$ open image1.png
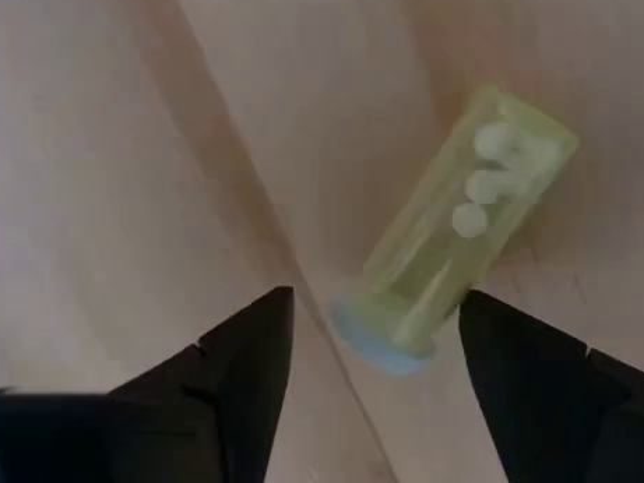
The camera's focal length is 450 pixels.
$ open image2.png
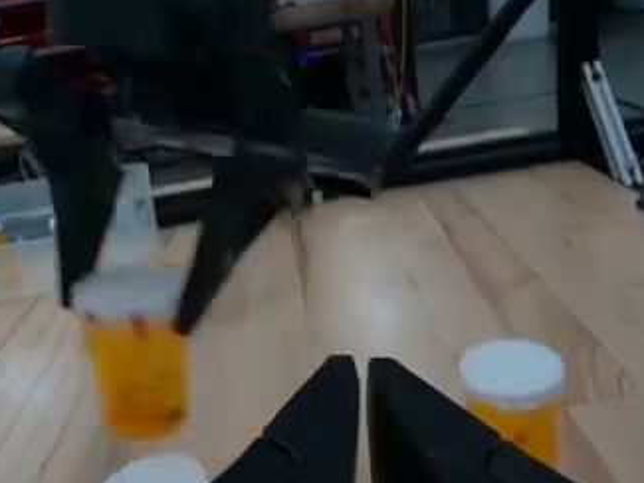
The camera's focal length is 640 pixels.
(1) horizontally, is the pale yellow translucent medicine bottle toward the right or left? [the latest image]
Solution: left
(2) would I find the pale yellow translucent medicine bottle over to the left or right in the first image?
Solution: right
